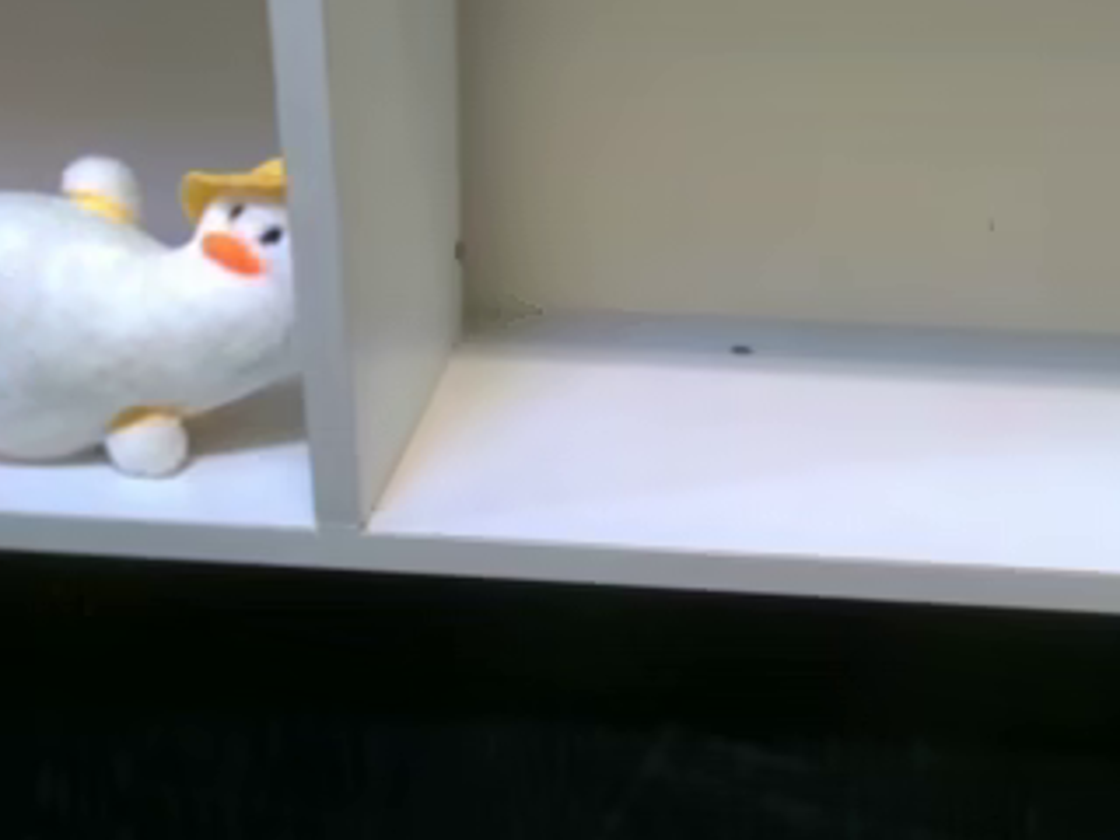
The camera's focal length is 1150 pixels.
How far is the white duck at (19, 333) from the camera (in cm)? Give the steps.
Physical span ≈ 7.4 cm
Edge pixels: (17, 457), (22, 195)
Span in the image = √((22 - 17)² + (457 - 195)²) = 262 px
Depth = focal length × physical span / span in the image = 1150 × 7.4 / 262 = 32.5 cm
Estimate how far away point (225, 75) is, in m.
0.410
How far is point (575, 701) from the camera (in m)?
0.398
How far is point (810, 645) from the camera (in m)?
0.432
